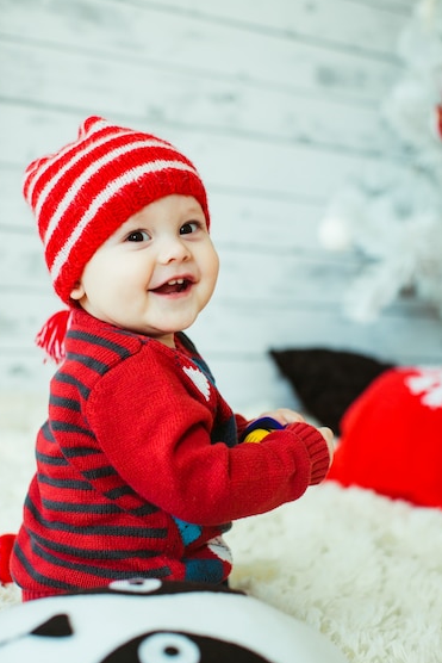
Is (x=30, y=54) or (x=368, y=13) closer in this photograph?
(x=30, y=54)

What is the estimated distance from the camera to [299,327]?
2177mm

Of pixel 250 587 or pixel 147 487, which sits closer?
pixel 147 487

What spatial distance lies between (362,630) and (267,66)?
1.55 metres

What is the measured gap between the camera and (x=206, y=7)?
191cm

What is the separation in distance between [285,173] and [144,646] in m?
1.70

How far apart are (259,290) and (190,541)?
1.40 meters

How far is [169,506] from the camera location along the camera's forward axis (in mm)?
653

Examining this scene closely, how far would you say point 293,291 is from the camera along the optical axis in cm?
215

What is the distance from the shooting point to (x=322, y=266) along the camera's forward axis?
2177mm

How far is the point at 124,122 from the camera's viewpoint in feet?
6.13

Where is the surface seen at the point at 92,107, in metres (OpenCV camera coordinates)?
(-0.31, -0.54, 1.84)

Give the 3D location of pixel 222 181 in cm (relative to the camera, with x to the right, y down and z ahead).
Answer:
(0, -39, 200)

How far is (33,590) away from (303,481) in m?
0.29

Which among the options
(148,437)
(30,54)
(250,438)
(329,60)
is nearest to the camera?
(148,437)

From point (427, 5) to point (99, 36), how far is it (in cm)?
77

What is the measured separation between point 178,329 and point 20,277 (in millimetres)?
1187

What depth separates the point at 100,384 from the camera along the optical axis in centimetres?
67

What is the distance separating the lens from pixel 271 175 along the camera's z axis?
80.9 inches

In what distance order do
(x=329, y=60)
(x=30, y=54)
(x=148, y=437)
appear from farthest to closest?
(x=329, y=60)
(x=30, y=54)
(x=148, y=437)

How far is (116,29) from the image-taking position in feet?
5.99

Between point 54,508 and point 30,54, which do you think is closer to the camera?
point 54,508

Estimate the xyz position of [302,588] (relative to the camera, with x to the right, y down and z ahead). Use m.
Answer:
(0.10, 0.30, 0.92)
